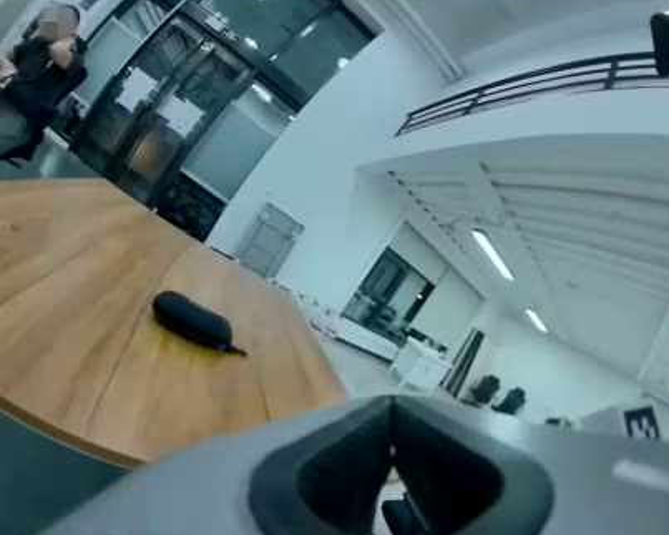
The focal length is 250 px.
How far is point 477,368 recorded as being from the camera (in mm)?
4607

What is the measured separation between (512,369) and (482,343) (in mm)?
863

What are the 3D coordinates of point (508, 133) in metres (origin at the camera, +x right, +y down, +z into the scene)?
(1.198, -0.980, 1.386)

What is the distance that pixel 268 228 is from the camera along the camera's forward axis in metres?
3.44

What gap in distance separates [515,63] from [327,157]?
2.81 metres

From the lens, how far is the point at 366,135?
343.2 cm

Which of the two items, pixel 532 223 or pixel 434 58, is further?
pixel 434 58

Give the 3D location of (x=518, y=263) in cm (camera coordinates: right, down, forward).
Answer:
(252.1, -6.9, 286.7)

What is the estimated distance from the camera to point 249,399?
1.280 feet

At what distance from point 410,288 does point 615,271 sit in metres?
3.34

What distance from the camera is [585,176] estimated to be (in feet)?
3.94

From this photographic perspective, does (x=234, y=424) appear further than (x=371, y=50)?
No

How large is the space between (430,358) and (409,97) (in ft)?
13.71

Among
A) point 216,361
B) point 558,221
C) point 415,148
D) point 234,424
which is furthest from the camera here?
point 415,148

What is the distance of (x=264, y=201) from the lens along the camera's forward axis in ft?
11.14

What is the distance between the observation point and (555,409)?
10.050 feet

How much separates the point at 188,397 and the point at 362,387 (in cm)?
317.2

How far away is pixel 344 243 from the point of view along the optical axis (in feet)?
12.30

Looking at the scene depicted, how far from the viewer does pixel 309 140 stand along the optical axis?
10.887ft

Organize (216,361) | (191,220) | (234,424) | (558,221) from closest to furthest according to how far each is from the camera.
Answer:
(234,424) < (216,361) < (558,221) < (191,220)

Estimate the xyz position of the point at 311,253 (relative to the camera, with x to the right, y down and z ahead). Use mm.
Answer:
(-340, -207, 3681)

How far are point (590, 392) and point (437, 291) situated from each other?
352.4 centimetres

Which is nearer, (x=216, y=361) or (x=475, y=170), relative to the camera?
(x=216, y=361)
